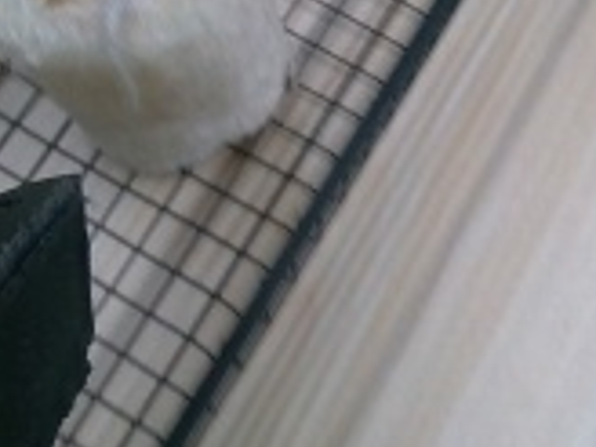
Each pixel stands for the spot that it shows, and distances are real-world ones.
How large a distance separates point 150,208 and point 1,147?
0.047 meters

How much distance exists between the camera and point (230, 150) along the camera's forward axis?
0.228 metres

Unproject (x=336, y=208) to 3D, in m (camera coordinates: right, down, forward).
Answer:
(0.011, -0.004, 0.225)

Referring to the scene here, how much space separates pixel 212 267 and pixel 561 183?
10.3cm

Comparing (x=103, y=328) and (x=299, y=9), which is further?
(x=299, y=9)

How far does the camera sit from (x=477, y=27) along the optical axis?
0.786 ft

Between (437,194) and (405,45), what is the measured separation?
0.047 meters

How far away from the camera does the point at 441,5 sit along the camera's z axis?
0.240 meters

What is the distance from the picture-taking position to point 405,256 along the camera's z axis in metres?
0.223

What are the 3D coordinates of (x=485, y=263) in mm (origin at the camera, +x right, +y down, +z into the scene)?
(53, 11, 223)

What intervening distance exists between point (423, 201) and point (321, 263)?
3.4cm

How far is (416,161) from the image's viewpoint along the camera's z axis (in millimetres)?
229

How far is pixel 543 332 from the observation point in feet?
0.720

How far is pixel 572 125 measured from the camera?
9.18 inches

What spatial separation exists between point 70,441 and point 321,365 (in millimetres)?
69

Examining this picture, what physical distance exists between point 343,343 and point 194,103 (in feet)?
0.269

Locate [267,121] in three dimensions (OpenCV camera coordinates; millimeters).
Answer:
(-9, -30, 229)

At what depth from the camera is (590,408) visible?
8.47 inches

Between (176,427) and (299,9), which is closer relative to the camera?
(176,427)

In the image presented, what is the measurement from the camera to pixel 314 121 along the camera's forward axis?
0.230 metres
